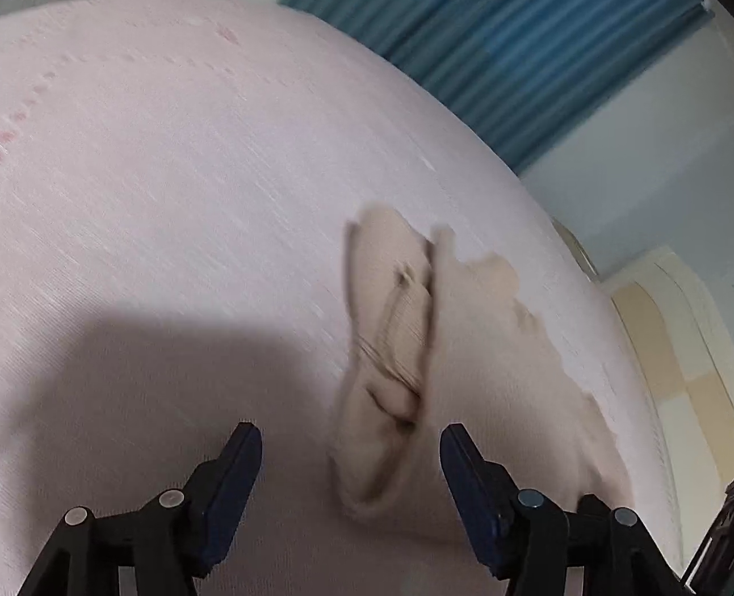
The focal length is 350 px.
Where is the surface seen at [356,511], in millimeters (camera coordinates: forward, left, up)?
(124, 4, -87)

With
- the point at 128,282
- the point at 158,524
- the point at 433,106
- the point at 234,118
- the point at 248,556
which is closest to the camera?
the point at 158,524

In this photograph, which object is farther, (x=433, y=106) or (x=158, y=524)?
(x=433, y=106)

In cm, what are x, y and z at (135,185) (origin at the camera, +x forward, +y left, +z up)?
(14.8, 11.9, 6.3)

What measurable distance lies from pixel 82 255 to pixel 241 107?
0.22m

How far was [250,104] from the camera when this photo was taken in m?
0.28

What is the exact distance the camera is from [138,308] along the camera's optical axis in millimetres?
117

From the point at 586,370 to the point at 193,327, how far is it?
23.93 inches

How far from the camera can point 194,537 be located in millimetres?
57

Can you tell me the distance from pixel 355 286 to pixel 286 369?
76 millimetres

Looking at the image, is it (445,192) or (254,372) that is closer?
(254,372)

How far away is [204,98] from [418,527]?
33.6cm

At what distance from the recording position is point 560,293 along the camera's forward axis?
2.182ft

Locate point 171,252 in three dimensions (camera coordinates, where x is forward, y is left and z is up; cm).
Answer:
(14.2, 8.9, 2.3)

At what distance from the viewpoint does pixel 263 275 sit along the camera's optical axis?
6.73 inches

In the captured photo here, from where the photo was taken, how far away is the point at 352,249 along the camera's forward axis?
0.23 m

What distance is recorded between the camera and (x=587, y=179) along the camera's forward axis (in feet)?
6.45

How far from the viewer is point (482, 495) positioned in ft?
0.25

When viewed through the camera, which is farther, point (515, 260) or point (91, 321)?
point (515, 260)

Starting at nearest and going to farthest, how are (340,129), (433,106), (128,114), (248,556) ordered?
(248,556) → (128,114) → (340,129) → (433,106)

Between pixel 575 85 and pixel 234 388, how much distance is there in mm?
2409

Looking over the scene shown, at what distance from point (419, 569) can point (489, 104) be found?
89.28 inches

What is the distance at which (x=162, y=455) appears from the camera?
9.4 cm
